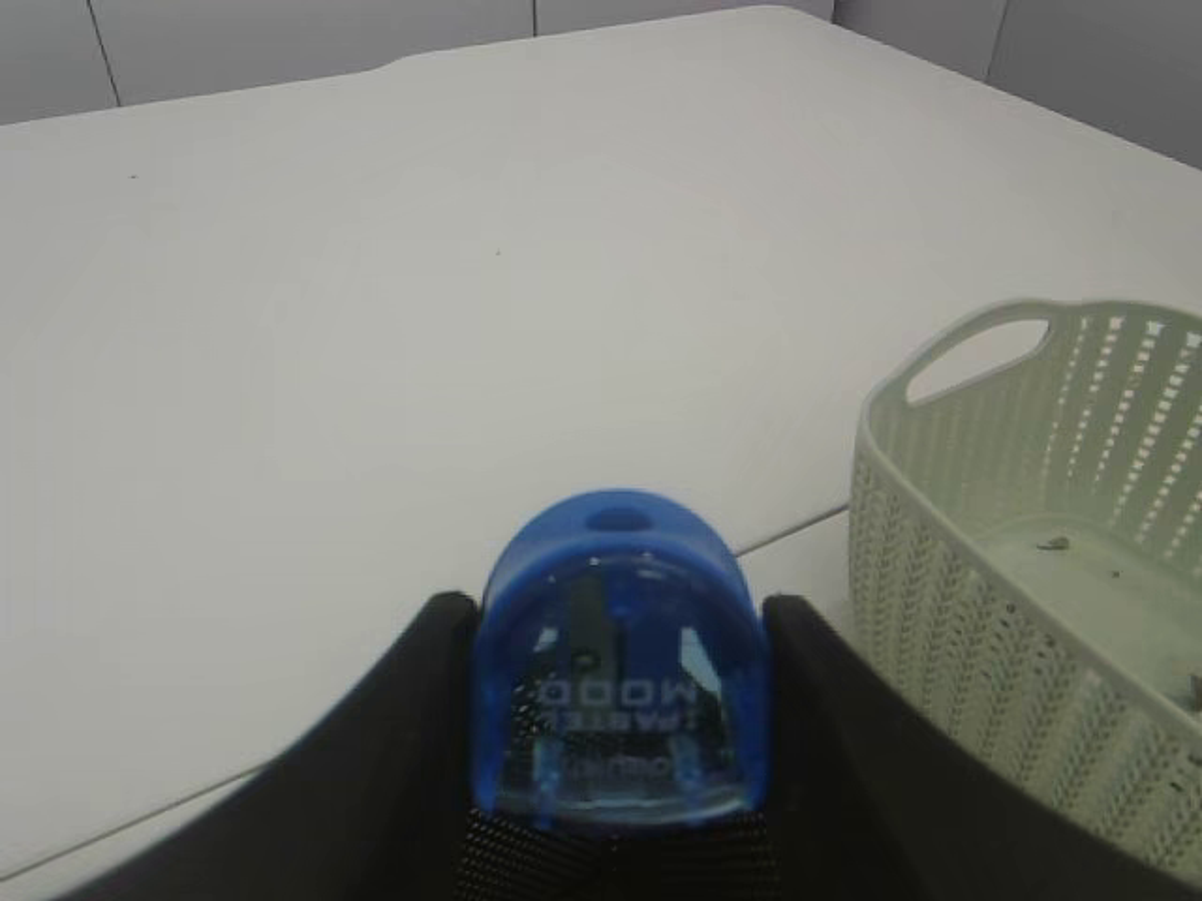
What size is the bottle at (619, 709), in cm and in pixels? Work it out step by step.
True span ≈ 4.1 cm
Edge pixels: (619, 492), (619, 830)
Apparent span = 830 − 492 = 338 px
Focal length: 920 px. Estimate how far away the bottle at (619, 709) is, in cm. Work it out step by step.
Depth = focal length × true span ÷ apparent span = 920 × 4.1 ÷ 338 = 11.2 cm
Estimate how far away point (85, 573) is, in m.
0.327
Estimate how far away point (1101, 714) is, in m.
0.200
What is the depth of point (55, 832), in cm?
25.2
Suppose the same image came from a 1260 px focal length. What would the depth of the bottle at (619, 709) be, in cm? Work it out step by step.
Depth = focal length × true span ÷ apparent span = 1260 × 4.1 ÷ 338 = 15.3 cm
